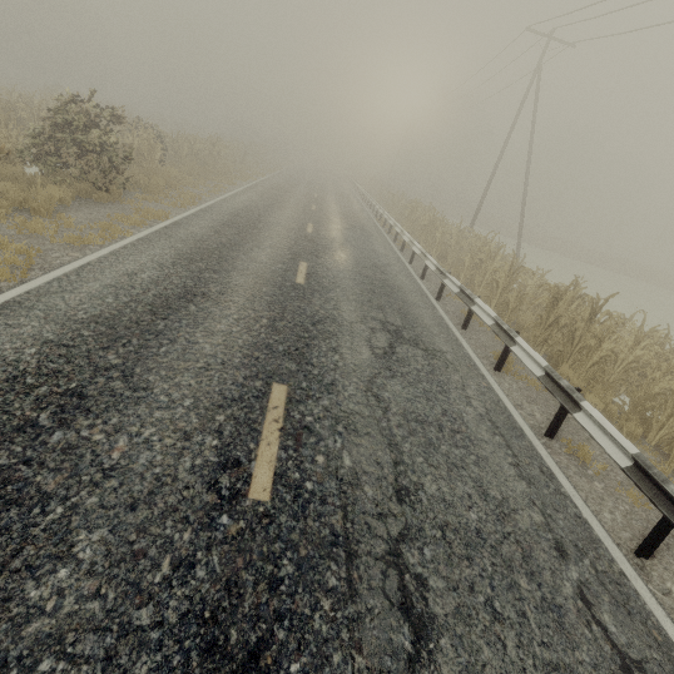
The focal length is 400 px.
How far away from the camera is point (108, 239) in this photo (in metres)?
8.48

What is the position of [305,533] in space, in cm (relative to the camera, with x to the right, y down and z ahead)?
(-24, 152, 316)

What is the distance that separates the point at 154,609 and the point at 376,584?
1.45 m

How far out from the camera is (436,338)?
8.03 metres

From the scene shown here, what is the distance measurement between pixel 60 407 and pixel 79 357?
89 cm

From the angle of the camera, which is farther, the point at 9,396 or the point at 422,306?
the point at 422,306

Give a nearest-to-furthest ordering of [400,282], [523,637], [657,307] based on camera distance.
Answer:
[523,637] < [400,282] < [657,307]

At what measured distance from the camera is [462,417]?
5.46 m

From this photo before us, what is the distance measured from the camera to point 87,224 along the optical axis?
9239mm

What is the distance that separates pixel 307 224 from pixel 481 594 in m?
13.7

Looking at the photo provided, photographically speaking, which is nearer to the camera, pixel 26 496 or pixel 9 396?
pixel 26 496

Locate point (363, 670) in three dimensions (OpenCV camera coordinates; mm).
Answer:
(166, 1981, 2418)

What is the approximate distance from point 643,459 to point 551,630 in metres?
2.22

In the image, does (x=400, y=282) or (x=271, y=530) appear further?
(x=400, y=282)

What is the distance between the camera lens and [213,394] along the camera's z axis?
4.44 meters

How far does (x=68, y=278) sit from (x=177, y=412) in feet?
12.1

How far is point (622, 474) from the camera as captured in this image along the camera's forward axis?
223 inches

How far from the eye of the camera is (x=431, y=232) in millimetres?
18233

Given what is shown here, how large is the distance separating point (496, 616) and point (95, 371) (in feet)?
14.1

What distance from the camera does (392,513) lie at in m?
3.57

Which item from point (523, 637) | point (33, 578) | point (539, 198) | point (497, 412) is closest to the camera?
point (33, 578)

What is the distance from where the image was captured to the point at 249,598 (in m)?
2.63
